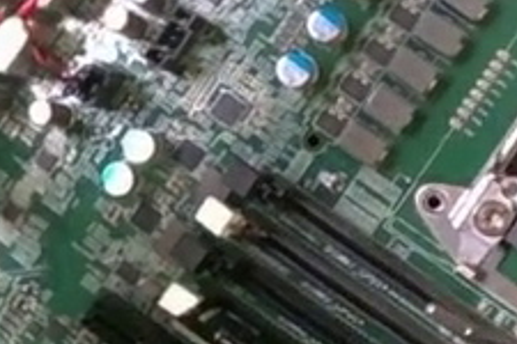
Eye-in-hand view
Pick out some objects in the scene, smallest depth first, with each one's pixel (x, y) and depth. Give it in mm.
blue-topped capacitor: [327, 24]; 210 mm
blue-topped capacitor: [297, 69]; 210 mm

